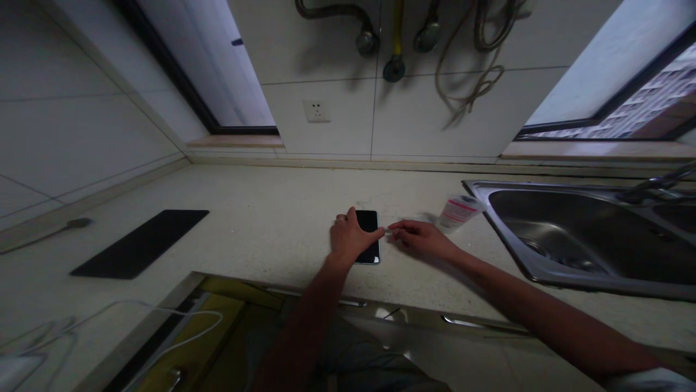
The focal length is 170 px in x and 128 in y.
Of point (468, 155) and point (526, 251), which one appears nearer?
point (526, 251)

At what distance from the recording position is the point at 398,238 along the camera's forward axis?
36.4 cm

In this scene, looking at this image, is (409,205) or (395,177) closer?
(409,205)

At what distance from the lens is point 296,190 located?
0.615 meters

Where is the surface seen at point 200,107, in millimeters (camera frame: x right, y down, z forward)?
(-710, -578, 828)

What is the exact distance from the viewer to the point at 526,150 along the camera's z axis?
1.871 feet

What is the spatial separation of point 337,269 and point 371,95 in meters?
0.625

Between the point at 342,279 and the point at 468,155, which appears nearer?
the point at 342,279

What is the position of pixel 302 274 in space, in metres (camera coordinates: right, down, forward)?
(-0.087, 0.212, 0.346)

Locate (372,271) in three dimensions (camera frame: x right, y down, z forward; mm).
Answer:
(55, 202, 345)

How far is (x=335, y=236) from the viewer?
37.2cm

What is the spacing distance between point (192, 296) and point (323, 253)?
1.065 ft

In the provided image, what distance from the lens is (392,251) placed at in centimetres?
38.2

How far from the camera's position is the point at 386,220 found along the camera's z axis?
18.23 inches

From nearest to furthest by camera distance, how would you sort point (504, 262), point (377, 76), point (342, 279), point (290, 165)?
point (342, 279), point (504, 262), point (377, 76), point (290, 165)

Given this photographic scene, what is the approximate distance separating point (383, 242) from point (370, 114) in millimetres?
526

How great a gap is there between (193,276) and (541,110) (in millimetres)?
1037

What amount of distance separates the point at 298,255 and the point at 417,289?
0.254 metres

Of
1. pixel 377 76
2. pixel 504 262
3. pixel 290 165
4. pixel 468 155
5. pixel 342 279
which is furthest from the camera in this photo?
pixel 290 165

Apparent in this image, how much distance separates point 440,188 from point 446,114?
0.302 meters

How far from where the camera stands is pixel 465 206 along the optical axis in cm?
34.1

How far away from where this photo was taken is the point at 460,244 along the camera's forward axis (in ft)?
1.269

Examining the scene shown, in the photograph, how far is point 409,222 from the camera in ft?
1.131
